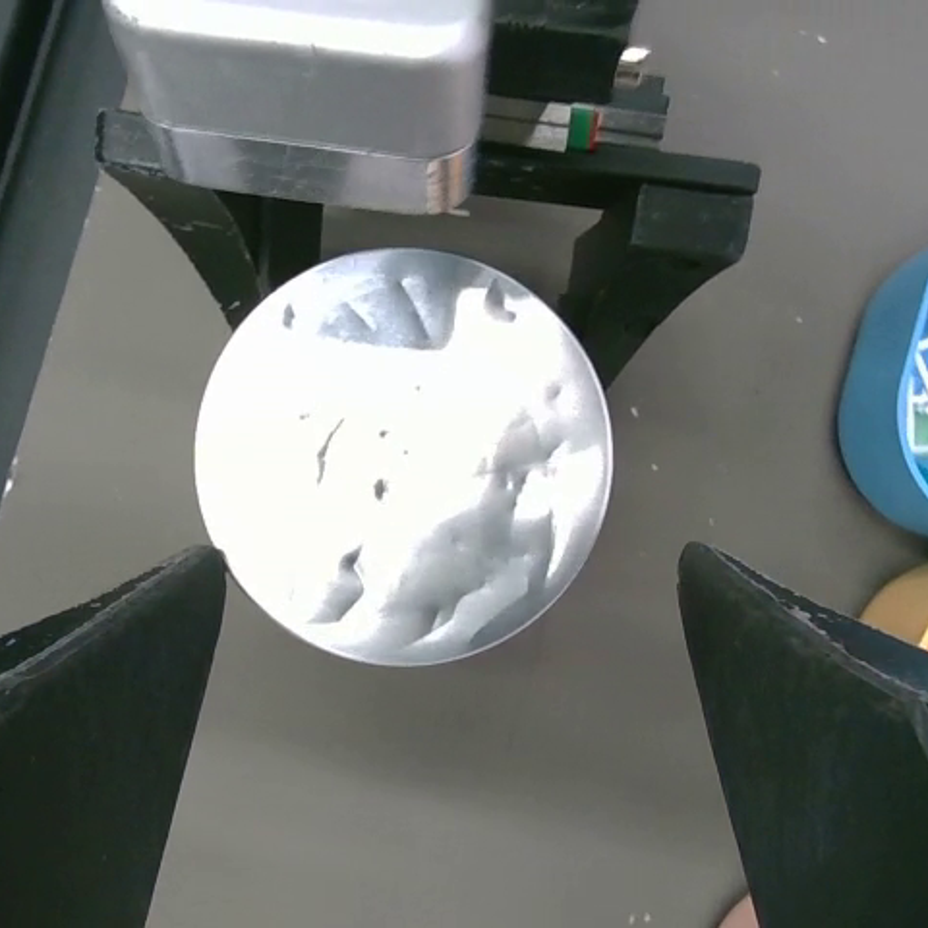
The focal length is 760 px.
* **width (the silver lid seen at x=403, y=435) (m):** 0.08
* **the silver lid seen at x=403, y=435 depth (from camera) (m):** 0.15
